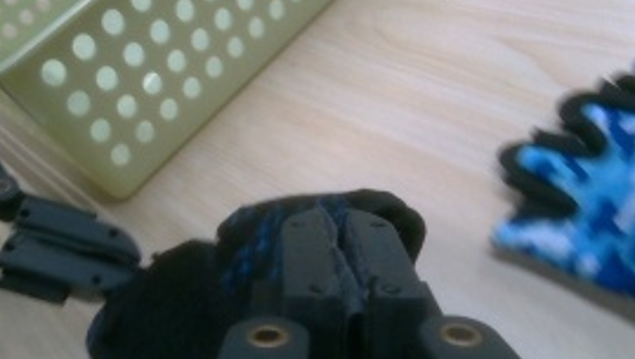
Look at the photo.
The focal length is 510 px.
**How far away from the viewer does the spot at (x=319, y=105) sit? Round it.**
Roughly 10 inches

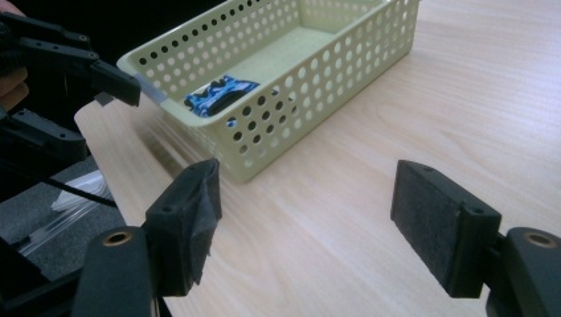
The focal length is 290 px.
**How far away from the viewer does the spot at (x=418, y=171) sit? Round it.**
Roughly 3 inches

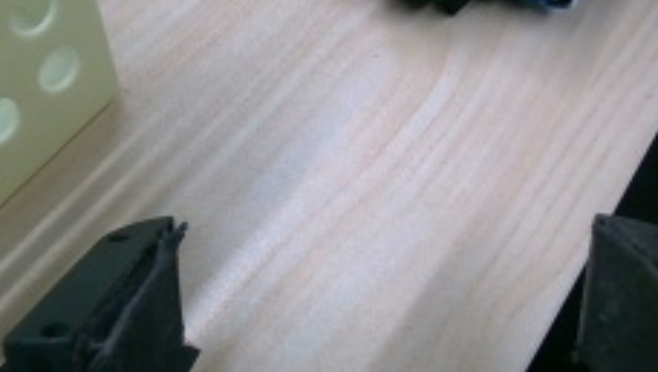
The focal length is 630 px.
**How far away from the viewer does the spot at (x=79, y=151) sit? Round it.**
Roughly 5 inches

